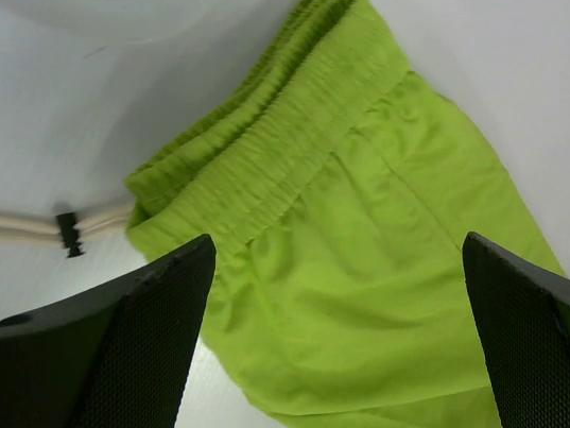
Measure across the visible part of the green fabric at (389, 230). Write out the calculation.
Real size ≈ 25.5 cm
Edges: (226, 368), (489, 146)
Size in the image = √((489 − 226)² + (368 − 146)²) = 344 px
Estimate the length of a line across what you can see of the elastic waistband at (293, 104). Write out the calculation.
Real size ≈ 19.3 cm
Edges: (148, 255), (379, 16)
Size in the image = √((379 − 148)² + (255 − 16)²) = 332 px
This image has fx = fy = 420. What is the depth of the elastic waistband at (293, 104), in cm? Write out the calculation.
Depth = focal length × real size ÷ size in the image = 420 × 19.3 ÷ 332 = 24.4 cm
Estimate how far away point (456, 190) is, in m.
0.333
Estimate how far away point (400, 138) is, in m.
0.288
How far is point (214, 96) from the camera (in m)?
0.246
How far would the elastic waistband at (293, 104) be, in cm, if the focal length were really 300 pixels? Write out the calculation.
Depth = focal length × real size ÷ size in the image = 300 × 19.3 ÷ 332 = 17.4 cm
